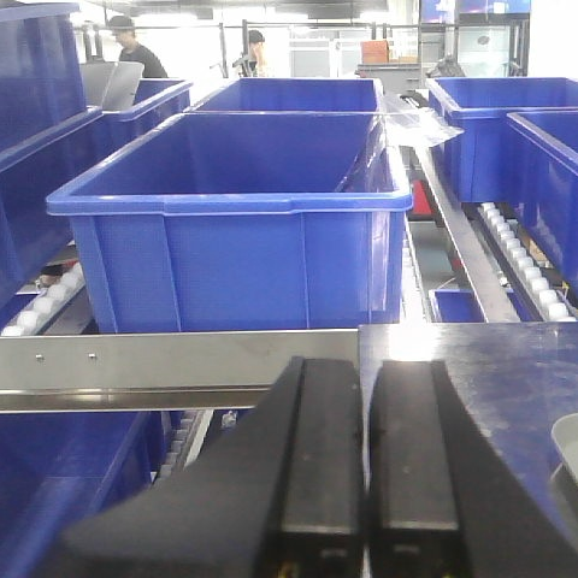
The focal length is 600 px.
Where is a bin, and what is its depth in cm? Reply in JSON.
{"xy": [228, 219], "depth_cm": 56.4}
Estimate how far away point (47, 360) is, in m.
0.626
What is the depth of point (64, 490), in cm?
106.4
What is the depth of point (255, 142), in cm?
96.1
